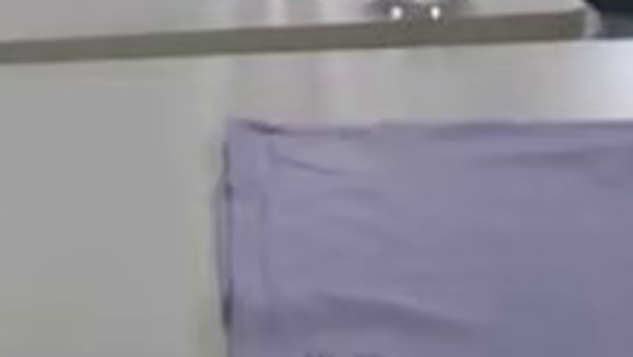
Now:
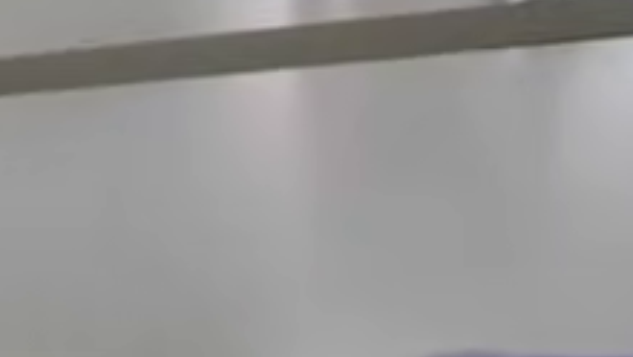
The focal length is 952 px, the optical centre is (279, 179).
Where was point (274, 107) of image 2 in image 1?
[199, 78]
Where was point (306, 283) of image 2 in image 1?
[191, 171]
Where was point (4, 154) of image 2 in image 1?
[9, 98]
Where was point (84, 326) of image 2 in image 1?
[50, 187]
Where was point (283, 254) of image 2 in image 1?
[181, 156]
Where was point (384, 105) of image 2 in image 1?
[274, 79]
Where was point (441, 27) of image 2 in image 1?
[337, 35]
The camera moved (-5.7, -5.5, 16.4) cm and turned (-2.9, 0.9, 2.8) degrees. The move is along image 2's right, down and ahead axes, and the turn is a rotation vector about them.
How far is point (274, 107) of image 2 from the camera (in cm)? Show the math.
In image 1: (199, 78)
Lens distortion: small
Without the rotation = (199, 78) rotated by (2.9, -0.9, -2.8) degrees = (177, 33)
Disparity in x = 177 − 274 = -97 px
Pixels from centre = 177 − 279 = -102 px
Depth = (focal length × move right − pixels from centre × move ahead) / disparity = (952 × (-5.7) − (-102) × 16.4) / (-97) = (-5426.4 − (-1672.8)) / (-97) = -3753.6 / (-97) = 38.7 cm
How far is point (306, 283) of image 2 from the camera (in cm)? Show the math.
In image 1: (191, 171)
Lens distortion: small
Without the rotation = (191, 171) rotated by (2.9, -0.9, -2.8) degrees = (174, 127)
Disparity in y = 127 − 283 = -156 px
Pixels from centre = 127 − 179 = -52 px
Depth = (focal length × move down − pixels from centre × move ahead) / disparity = (952 × (-5.5) − (-52) × 16.4) / (-156) = (-5236 − (-852.8)) / (-156) = -4383.2 / (-156) = 28.1 cm
